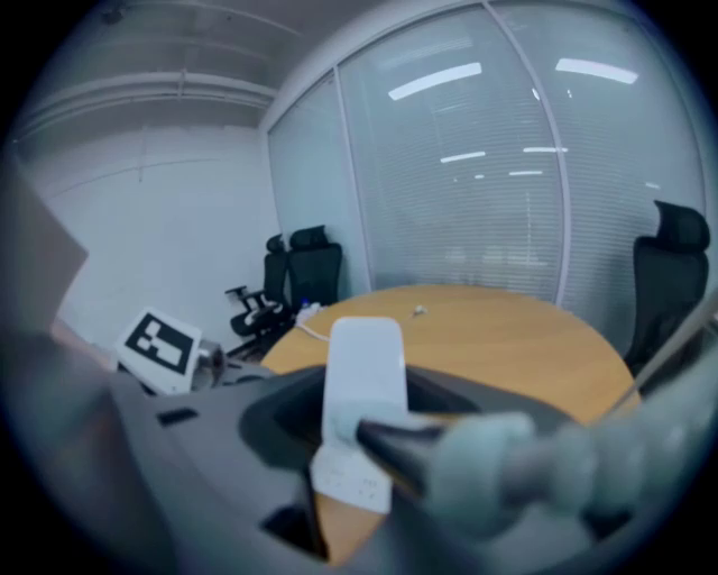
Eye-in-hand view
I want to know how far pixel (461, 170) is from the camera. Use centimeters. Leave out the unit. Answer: 62.2
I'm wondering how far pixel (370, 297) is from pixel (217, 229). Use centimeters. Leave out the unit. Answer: 172.3
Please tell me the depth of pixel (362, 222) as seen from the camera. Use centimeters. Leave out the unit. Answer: 104.4
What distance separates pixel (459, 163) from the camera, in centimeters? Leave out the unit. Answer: 61.6
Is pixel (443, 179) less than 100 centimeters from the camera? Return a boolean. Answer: true
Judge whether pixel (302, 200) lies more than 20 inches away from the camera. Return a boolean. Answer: true
